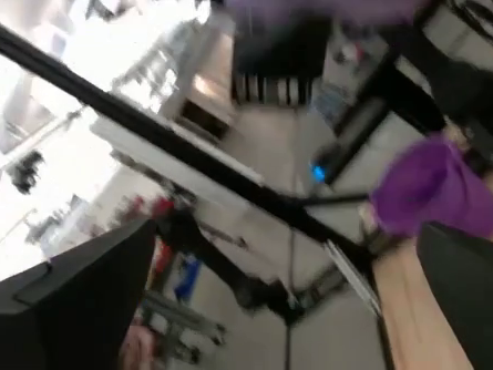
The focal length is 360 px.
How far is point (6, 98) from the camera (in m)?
3.594
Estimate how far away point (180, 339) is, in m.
3.434
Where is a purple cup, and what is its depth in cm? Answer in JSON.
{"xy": [404, 203], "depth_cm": 62.0}
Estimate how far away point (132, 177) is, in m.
5.034
